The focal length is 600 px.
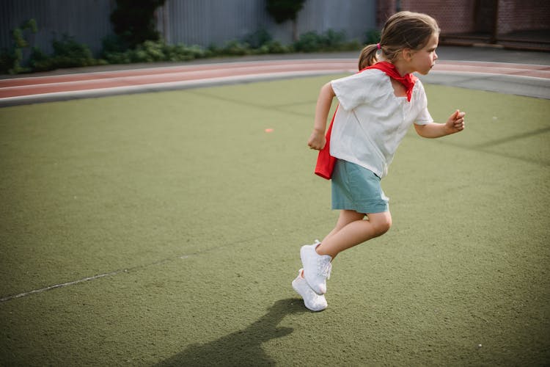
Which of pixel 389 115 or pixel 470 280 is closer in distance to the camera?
pixel 389 115

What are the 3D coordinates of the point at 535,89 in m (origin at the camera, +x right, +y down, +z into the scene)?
(4.36, -1.56, 10.07)

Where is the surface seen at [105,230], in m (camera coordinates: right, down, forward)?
(-1.18, 0.32, 4.18)

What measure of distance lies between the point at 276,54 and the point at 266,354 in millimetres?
16135

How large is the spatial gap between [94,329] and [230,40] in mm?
15856

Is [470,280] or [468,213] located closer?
[470,280]

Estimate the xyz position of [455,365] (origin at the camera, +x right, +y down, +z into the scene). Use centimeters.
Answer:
(78, 78, 258)

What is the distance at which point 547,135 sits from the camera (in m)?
6.90

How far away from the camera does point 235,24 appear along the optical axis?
18391 mm

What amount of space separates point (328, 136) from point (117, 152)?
3835 mm

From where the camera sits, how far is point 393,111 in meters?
2.87

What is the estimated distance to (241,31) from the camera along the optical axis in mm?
18562

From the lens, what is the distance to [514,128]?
23.8 ft

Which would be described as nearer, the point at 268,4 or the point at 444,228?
the point at 444,228

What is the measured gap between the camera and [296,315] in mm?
3045

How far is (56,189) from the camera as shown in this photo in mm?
5129

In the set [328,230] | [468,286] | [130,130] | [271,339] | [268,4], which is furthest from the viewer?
[268,4]

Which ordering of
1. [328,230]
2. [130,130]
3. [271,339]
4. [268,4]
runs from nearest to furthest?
[271,339] → [328,230] → [130,130] → [268,4]

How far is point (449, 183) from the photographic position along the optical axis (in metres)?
5.19

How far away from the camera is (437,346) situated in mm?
2734

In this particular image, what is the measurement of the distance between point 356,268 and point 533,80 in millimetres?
9049

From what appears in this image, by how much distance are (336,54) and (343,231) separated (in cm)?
1551

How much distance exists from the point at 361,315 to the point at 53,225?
240 centimetres
